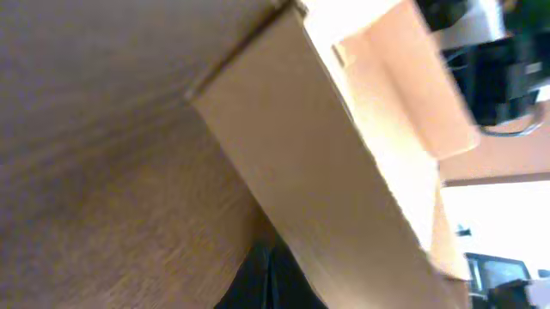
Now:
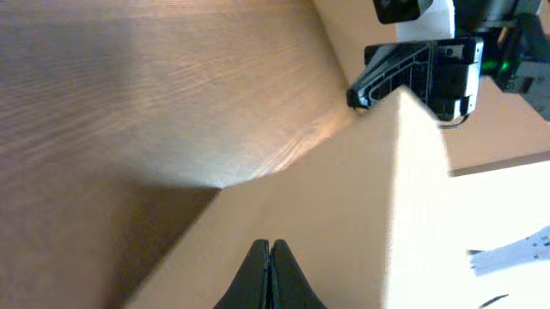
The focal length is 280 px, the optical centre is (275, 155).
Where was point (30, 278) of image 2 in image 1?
[164, 290]
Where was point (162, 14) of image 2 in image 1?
out of view
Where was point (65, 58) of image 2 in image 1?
out of view
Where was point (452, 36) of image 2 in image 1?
out of view
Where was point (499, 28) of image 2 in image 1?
out of view
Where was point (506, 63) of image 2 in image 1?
out of view
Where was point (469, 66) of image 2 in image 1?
out of view
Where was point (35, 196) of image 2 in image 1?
[166, 171]
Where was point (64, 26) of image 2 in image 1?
out of view
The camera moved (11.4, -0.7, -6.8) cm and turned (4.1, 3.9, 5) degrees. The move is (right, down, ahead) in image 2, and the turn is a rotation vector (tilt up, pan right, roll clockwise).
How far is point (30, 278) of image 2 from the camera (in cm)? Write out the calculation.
Match in image 1: (164, 290)
Lens distortion: small
Without the rotation = (164, 290) rotated by (-4.1, -3.9, -5) degrees = (150, 331)
Shift in x = 150 - 30 = 120 px
Pixels from centre = 150 - 275 = -125 px
Depth = (focal length * move right - pixels from centre * move ahead) / shift = (280 * 11.4 - (-125) * (-6.8)) / 120 = (3192 - 850) / 120 = 2342 / 120 = 19.5 cm
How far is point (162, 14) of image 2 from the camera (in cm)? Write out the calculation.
Match in image 1: out of view, so can't triangulate
Depth by eye ~ 35.0 cm
